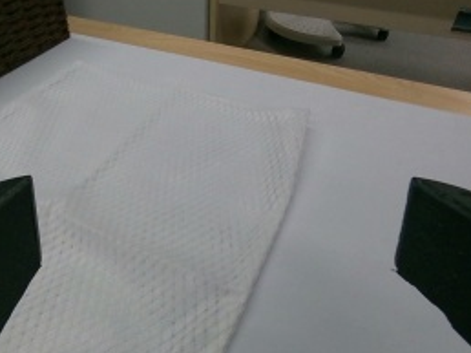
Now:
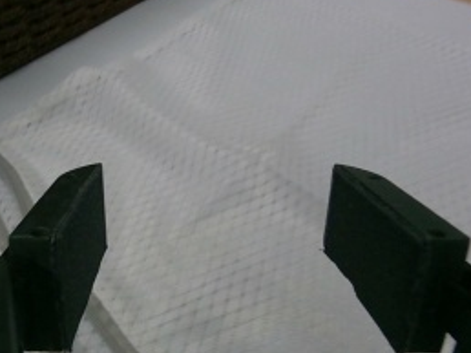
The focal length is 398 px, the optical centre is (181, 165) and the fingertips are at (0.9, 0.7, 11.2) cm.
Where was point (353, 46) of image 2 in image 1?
[145, 109]
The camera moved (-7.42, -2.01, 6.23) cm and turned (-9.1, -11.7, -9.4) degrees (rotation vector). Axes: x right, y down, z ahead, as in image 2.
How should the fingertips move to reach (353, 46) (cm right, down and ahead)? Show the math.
Match in image 1: (145, 109)
Lens distortion: small
Corrected for the turn = (145, 109) rotated by (9.1, 11.7, 9.4) degrees = (242, 44)
Parallax in x = 242 - 353 = -111 px
Pixels from centre = 242 - 181 = 61 px
Depth = (focal length × move right - pixels from centre × move ahead) / parallax = (398 × (-7.42) - 61 × 6.23) / (-111) = (-2953.16 - 380.03) / (-111) = -3333.19 / (-111) = 30.0 cm
Right of the camera = (x - centre x) × depth / focal length = (353 - 181) × 30.0 / 398 = 13.0 cm
Down from the camera = (y - centre y) × depth / focal length = (46 - 165) × 30.0 / 398 = -9.0 cm
From the fingertips = (right, down, depth) - fingertips = (13.0, -9.0, 30.0) - (0.9, 0.7, 11.2) = (12.1, -9.7, 18.8) cm
Would the fingertips close on that exact spot? no
